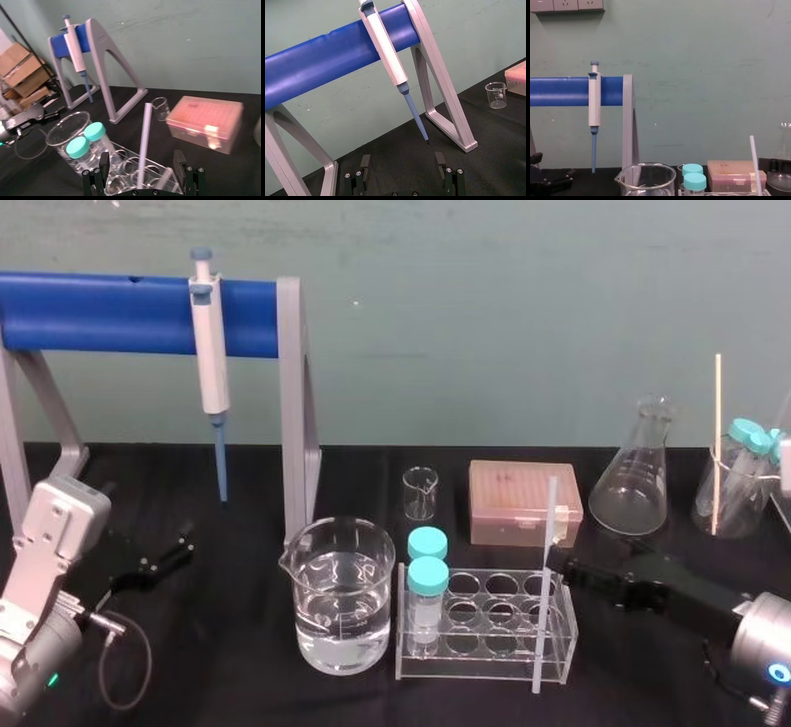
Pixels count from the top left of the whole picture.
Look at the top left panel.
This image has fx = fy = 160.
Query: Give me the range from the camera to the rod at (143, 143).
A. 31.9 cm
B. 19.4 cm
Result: B
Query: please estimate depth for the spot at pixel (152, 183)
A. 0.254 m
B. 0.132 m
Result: A
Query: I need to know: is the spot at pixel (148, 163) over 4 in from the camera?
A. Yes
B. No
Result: A
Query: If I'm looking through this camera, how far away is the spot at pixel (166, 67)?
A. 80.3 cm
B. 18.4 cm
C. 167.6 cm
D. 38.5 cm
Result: A
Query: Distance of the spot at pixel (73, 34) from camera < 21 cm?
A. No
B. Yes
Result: A
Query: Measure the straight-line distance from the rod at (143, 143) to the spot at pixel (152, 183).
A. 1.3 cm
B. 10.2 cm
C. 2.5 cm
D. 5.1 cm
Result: B
